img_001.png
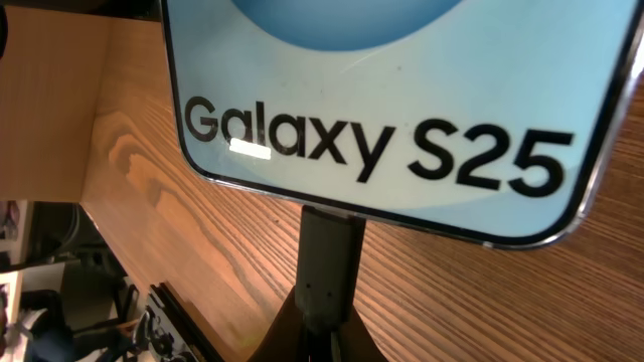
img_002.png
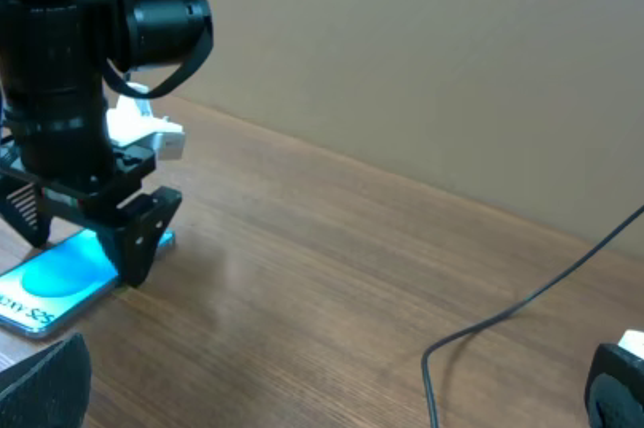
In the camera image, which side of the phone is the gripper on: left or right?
Right
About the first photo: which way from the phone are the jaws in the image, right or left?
Left
